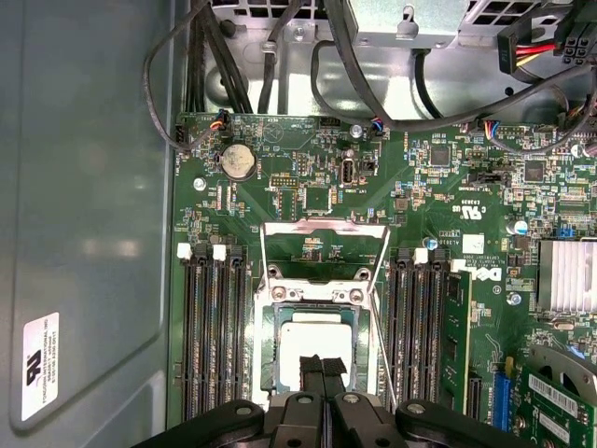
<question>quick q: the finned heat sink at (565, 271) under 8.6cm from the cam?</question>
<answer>no</answer>
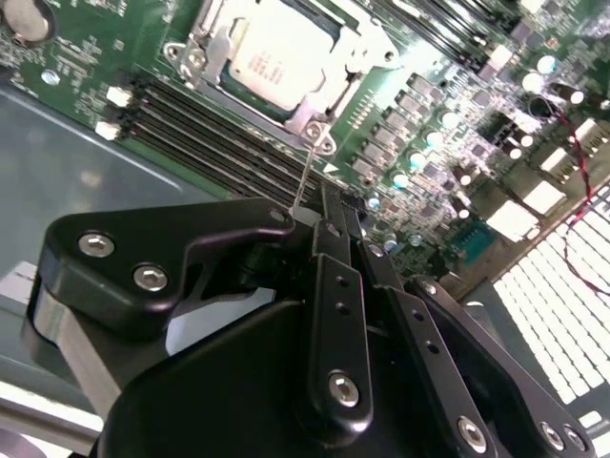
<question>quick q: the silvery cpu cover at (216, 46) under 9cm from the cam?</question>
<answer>no</answer>
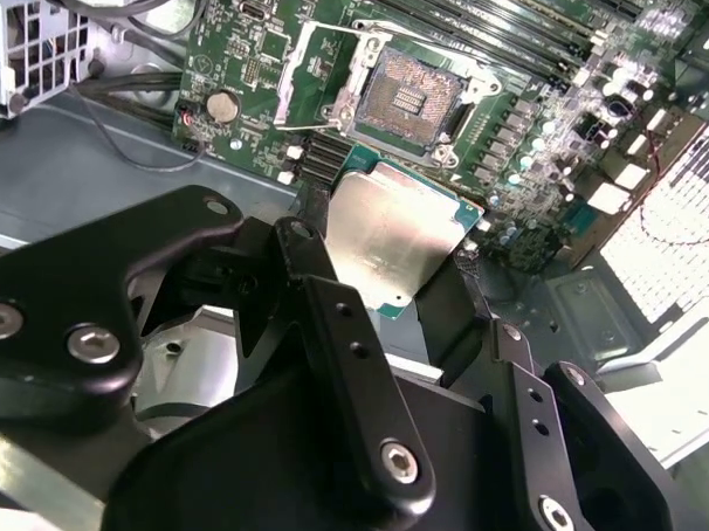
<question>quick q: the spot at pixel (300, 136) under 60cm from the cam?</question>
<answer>yes</answer>
